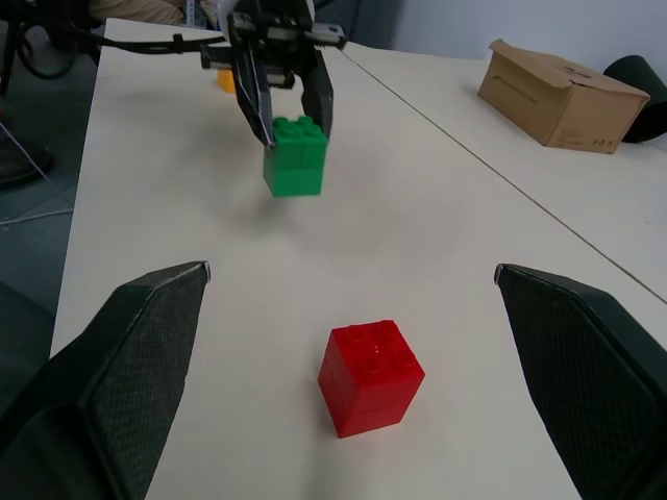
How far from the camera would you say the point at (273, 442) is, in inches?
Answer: Around 6.6 in.
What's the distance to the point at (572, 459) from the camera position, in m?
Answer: Around 0.070 m.
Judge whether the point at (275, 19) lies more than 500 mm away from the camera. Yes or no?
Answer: No.
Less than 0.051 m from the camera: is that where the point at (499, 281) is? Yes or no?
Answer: No.
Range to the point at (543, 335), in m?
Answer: Around 0.081 m.
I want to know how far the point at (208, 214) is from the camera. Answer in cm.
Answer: Around 28.2 cm.
